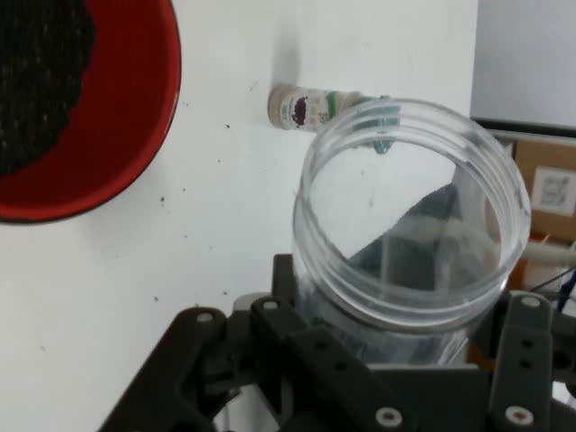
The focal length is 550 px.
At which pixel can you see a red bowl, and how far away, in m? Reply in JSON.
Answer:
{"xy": [108, 135], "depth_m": 0.300}

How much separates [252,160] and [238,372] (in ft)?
1.08

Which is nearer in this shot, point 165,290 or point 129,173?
point 129,173

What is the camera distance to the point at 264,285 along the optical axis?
0.50 meters

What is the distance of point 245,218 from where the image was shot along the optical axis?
18.19 inches

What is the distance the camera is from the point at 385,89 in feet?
1.98

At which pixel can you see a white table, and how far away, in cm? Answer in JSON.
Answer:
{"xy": [207, 234], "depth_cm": 43.0}

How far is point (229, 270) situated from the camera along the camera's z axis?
1.510ft

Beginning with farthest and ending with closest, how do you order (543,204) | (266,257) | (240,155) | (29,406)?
(543,204)
(266,257)
(240,155)
(29,406)

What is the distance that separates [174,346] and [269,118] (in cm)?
35.0

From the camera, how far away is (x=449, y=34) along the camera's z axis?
700mm

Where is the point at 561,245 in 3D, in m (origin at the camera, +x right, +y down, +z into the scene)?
(0.647, 0.070, 1.307)

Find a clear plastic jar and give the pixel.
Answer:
(410,234)

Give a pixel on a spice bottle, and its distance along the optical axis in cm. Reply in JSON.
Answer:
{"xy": [306, 107], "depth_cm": 43.3}

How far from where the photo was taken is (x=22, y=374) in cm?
33.1

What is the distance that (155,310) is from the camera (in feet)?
1.33

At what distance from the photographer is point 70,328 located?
0.35 meters

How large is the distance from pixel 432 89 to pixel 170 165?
425 millimetres

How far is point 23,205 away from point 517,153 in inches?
48.92

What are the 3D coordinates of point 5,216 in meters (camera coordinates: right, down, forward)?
(-0.122, 0.000, 0.239)

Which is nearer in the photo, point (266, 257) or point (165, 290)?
point (165, 290)
